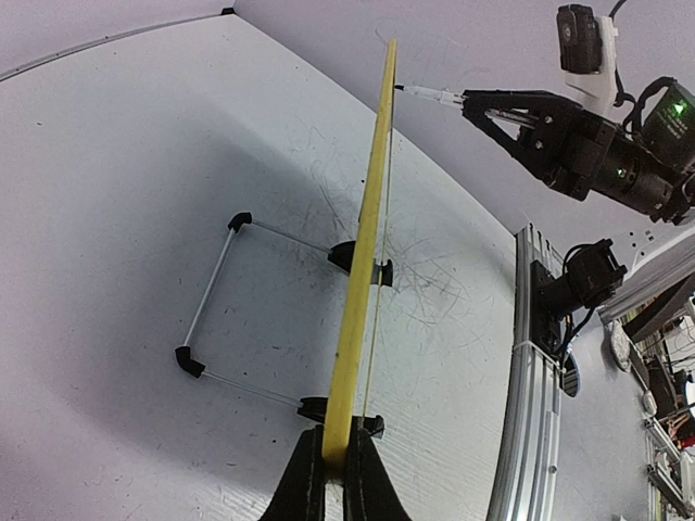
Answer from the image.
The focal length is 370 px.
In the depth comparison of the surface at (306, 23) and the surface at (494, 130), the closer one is the surface at (494, 130).
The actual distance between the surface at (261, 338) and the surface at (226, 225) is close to 112 mm.
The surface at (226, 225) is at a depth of 332 mm.
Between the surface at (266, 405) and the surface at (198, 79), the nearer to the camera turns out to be the surface at (266, 405).
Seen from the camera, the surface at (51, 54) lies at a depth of 330 mm.
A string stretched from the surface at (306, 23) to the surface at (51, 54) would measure 449 mm.
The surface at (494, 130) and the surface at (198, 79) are 379 mm apart.
